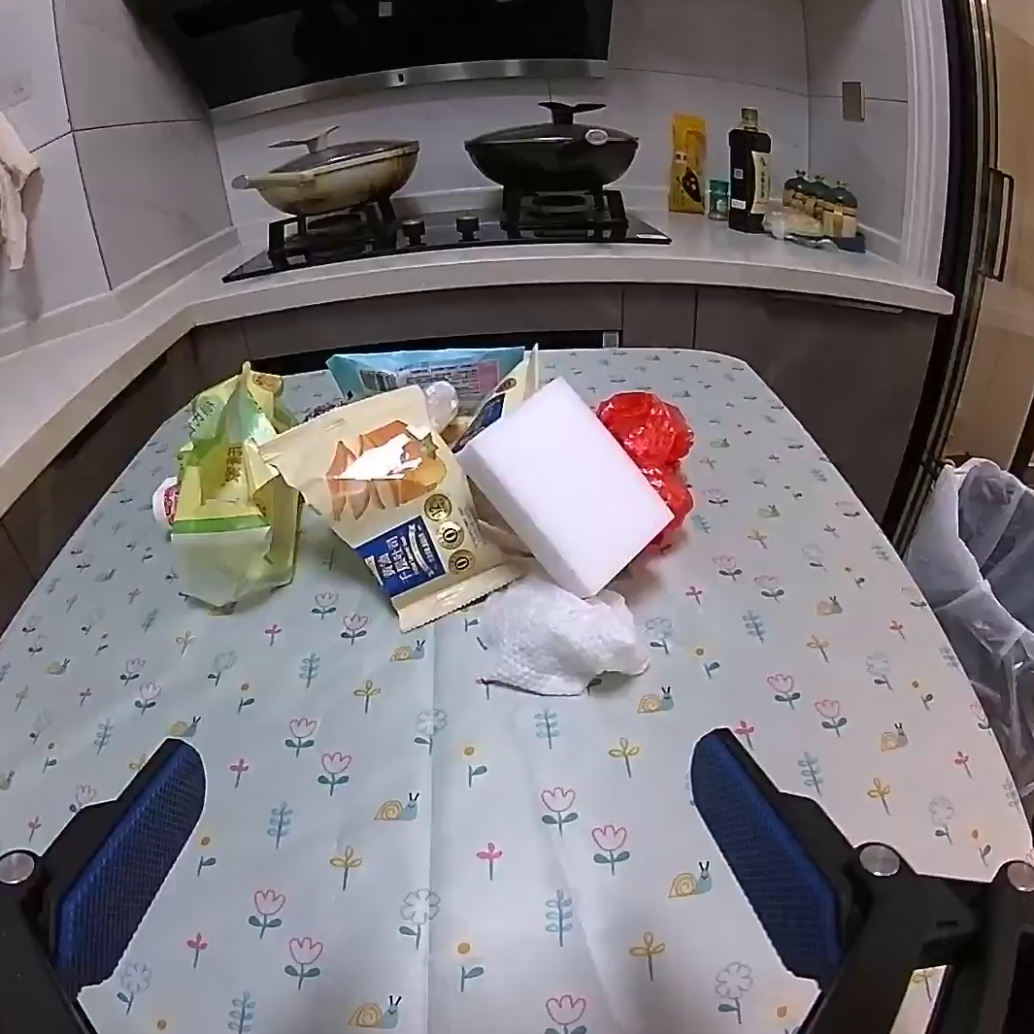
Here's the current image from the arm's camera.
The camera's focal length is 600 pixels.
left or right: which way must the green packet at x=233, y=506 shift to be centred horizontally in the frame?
right
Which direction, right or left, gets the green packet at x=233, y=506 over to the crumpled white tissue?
right
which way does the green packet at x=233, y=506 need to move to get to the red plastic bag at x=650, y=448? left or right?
right
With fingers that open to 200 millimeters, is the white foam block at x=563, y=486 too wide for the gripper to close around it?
No.
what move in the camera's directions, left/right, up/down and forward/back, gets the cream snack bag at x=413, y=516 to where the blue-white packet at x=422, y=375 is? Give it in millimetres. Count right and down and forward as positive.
(3, -104, 58)
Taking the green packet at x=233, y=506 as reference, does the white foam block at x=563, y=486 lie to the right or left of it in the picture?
right
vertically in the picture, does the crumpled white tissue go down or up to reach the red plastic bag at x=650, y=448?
up
